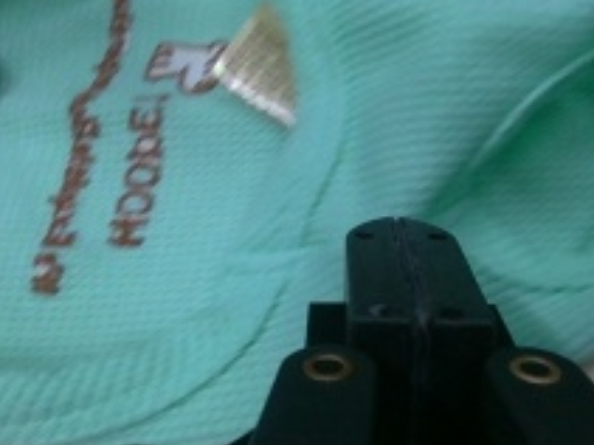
(1) Quick one: the surface at <423, 139> or the surface at <572, 384>, which is farther out from the camera?
Solution: surface at <423, 139>
(2) Of the two, the surface at <491, 418> and the surface at <327, 139>, which is closest to the camera?
Solution: surface at <491, 418>
(3) Range to the surface at <190, 345>, in centimetres? Digits only.
Solution: 11.2
(4) Based on this photo, what's the distance between the surface at <423, 139> and the surface at <527, 209>, in centimetres? Digits only.
Solution: 3.0
(5) What is the true 3D distance from the surface at <572, 384> to the surface at <451, 201>, in centimetres? Digits only.
Solution: 6.8
(6) Need depth of the surface at <527, 209> from the camera. Use centimetres. Digits only.
Solution: 12.5
(7) Range to the surface at <451, 201>, in centimetres? Digits only.
Solution: 12.9
(8) How distant is the surface at <491, 418> from the surface at <190, 345>, in centimetres? Digits only.
Solution: 6.2
